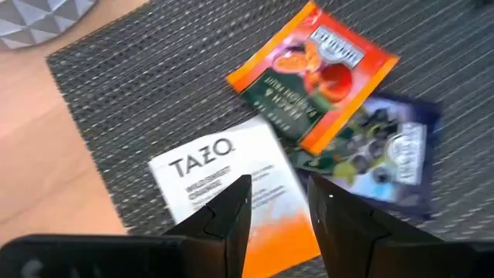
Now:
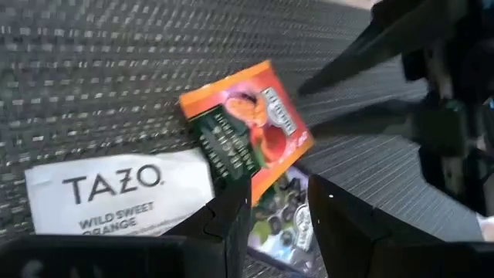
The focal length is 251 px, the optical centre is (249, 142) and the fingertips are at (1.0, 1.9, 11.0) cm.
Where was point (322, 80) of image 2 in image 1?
out of view
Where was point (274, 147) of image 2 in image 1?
[338, 86]
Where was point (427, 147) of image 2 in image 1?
out of view
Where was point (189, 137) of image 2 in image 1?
[251, 107]
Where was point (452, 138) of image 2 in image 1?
out of view
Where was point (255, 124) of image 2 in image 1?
[308, 71]
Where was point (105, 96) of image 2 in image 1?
[181, 101]
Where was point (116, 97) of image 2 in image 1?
[189, 98]
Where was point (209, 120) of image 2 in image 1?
[260, 86]
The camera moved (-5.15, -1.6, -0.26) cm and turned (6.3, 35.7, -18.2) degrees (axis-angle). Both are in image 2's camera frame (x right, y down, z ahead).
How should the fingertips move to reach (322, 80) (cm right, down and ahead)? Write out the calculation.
Match in image 1: out of view, so can't triangulate
Estimated depth ≈ 14.9 cm
Right of the camera = (x − centre x) × depth / focal length = (322 − 249) × 14.9 / 251 = 4.3 cm
Down from the camera = (y − centre y) × depth / focal length = (80 − 142) × 14.9 / 251 = -3.7 cm
From the fingertips = (right, down, depth) − fingertips = (4.3, -3.7, 14.9) − (1.0, 1.9, 11.0) = (3.3, -5.6, 3.9) cm
Between the fingers? no
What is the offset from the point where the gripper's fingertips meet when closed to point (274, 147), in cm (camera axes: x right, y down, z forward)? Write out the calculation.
Match in image 1: (338, 86)
Lens distortion: small
Without the rotation = (338, 86) rotated by (-6.3, -35.7, 18.2) degrees = (187, 121)
Shift in x = 187 − 274 = -87 px
Pixels from centre = 187 − 249 = -62 px
Depth = (focal length × move right − pixels from centre × move ahead) / shift = (251 × (-5.15) − (-62) × (-0.26)) / (-87) = (-1292.65 − 16.12) / (-87) = -1308.77 / (-87) = 15.0 cm
Right of the camera = (x − centre x) × depth / focal length = (274 − 249) × 15.0 / 251 = 1.5 cm
Down from the camera = (y − centre y) × depth / focal length = (147 − 142) × 15.0 / 251 = 0.3 cm
From the fingertips = (right, down, depth) − fingertips = (1.5, 0.3, 15.0) − (1.0, 1.9, 11.0) = (0.5, -1.6, 4.0) cm
Between the fingers? no
